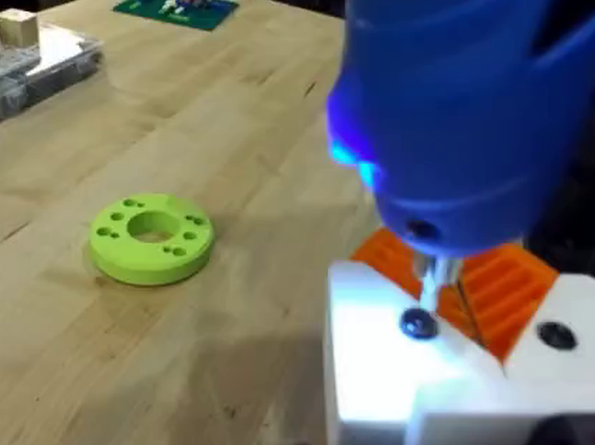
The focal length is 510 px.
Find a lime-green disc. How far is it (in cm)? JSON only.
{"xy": [151, 229], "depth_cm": 41.0}
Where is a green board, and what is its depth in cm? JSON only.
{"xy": [202, 17], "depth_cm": 84.6}
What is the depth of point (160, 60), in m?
0.69
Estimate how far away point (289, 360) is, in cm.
33.8
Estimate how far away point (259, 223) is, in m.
0.45
